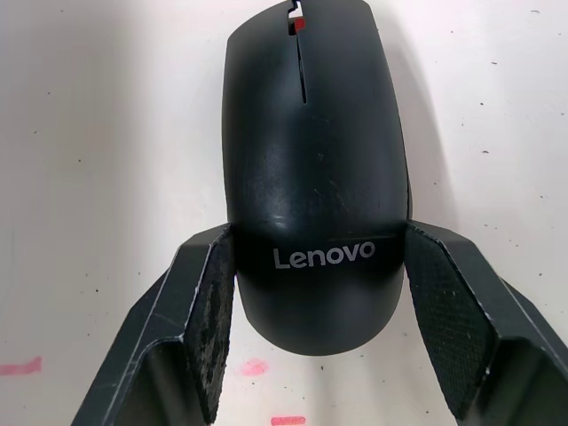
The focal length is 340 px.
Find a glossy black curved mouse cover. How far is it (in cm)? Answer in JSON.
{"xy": [318, 200], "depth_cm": 8.7}
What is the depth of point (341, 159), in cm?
8.9
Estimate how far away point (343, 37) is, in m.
0.101
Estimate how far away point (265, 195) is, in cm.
9.0
